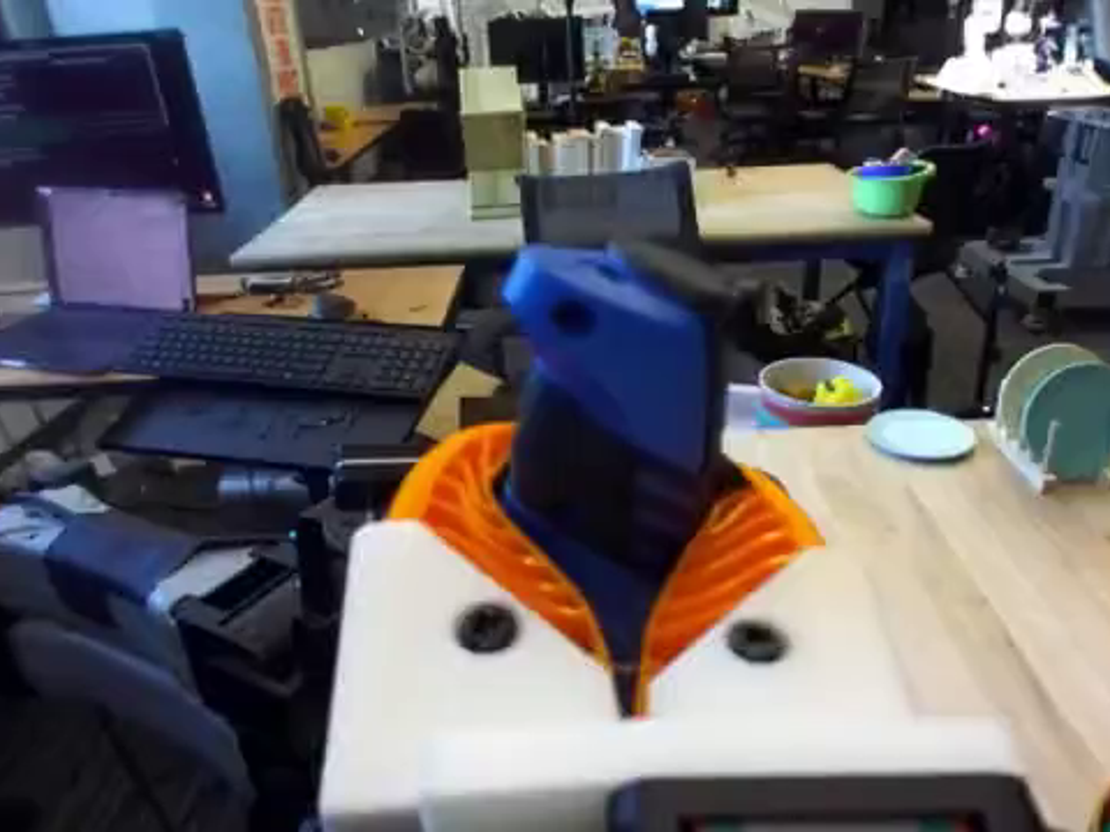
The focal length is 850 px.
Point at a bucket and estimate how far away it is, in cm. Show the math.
Location: (884, 195)
Edges: (851, 193), (920, 187)
Span in the image = √((920 - 851)² + (193 - 187)²) = 69 px
True span ≈ 18.4 cm
Depth = focal length × true span / span in the image = 850 × 18.4 / 69 = 226.7 cm
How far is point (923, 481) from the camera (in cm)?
86.1
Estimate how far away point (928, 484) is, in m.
0.856
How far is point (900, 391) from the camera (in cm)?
242.7
